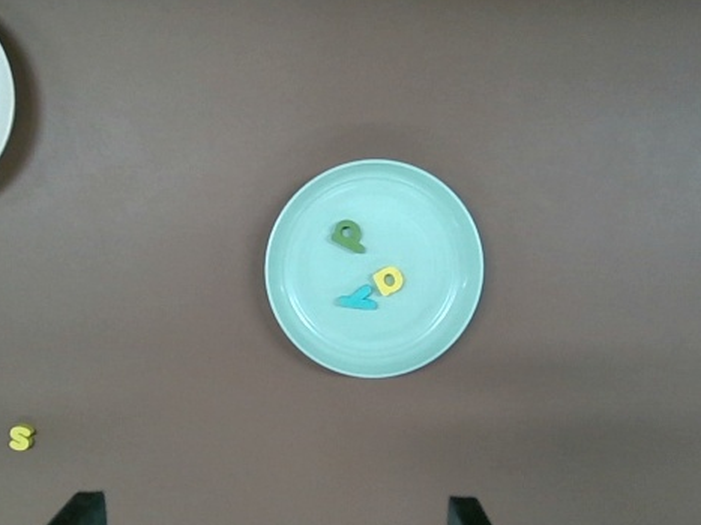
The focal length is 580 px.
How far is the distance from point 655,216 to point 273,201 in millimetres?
361

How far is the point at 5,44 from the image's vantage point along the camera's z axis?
52.9 centimetres

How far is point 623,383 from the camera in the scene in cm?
57.2

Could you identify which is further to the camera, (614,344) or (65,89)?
(614,344)

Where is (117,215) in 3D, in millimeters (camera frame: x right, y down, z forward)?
(-220, -45, 541)

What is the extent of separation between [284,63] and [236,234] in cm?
16.3

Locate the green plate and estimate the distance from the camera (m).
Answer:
(437, 237), 0.550 m

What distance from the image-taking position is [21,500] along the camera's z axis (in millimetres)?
552

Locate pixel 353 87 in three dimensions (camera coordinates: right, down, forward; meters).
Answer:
(0.002, -0.160, 0.546)

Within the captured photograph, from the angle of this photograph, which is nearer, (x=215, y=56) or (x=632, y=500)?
(x=215, y=56)

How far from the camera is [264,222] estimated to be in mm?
548

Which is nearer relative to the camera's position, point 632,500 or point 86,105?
point 86,105

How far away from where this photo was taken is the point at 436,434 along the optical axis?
1.859 feet

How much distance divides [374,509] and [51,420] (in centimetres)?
33.2

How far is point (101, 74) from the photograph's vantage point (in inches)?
21.02

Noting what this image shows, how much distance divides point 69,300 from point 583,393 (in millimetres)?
506

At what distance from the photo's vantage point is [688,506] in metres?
0.58

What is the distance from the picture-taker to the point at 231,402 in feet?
1.82
